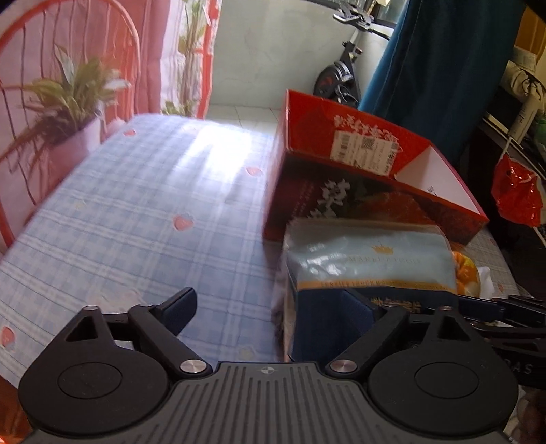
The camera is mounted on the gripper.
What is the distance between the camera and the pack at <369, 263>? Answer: 18.7 cm.
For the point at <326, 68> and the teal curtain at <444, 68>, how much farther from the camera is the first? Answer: 122.4 cm.
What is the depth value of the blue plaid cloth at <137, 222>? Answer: 29.5 cm.
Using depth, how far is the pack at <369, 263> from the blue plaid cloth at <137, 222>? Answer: 27.0 cm.
